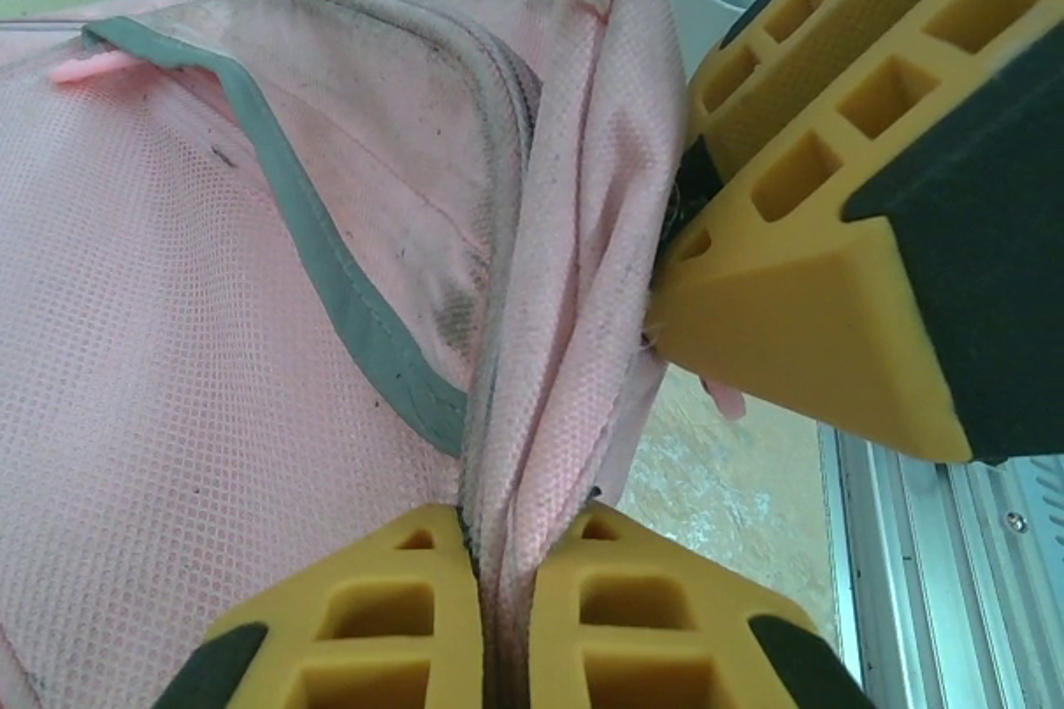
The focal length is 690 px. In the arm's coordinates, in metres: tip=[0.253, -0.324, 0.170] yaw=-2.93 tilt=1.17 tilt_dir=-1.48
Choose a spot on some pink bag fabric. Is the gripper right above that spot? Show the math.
Pink bag fabric: pixel (320, 306)
Going straight down, the gripper lands at: (500, 534)
Offset right in the image ≈ -0.032 m
Offset up in the image ≈ 0.066 m
Image right, in the arm's axes = (cos(yaw), sin(yaw)) = (cos(-2.93), sin(-2.93)) = (-0.978, -0.210)
Image up, in the arm's axes = (-sin(yaw), cos(yaw)) = (0.210, -0.978)
Move = offset right × image right + offset up × image up = -0.032 × (-0.978, -0.210) + 0.066 × (0.210, -0.978) = (0.045, -0.058) m
New position = tip + move = (0.253, -0.324) + (0.045, -0.058) = (0.298, -0.382) m
Length of the move = √(0.045² + (-0.058)²) = 0.073 m
Lined up (within 0.02 m)? 0.073 ≥ 0.02, so no
